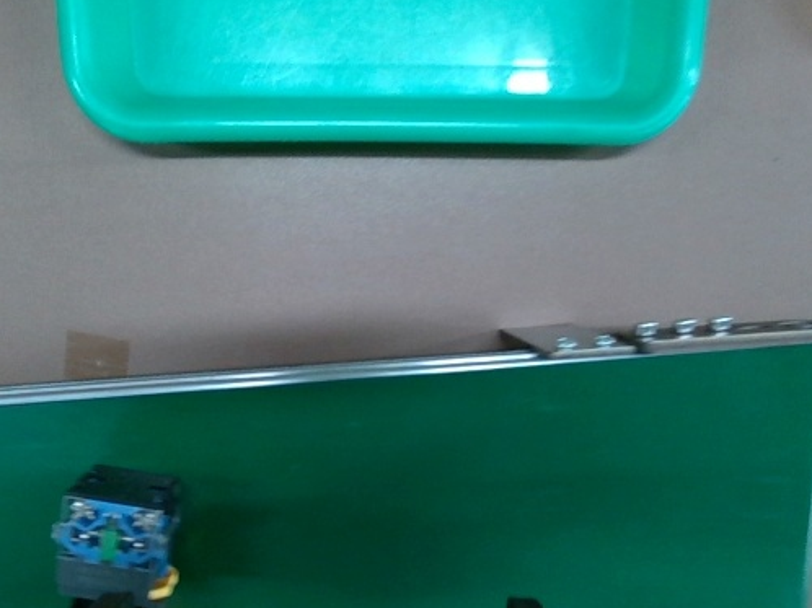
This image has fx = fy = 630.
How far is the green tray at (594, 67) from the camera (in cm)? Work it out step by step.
Physical size ≈ 25.2 cm
Opposite edges: (64, 67), (700, 67)
Size in pixels = 700 − 64 = 636 px
Depth = focal length × physical size / size in pixels = 630 × 25.2 / 636 = 25.0 cm
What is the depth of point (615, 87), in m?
0.27
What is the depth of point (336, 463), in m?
0.23
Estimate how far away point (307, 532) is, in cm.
23.9
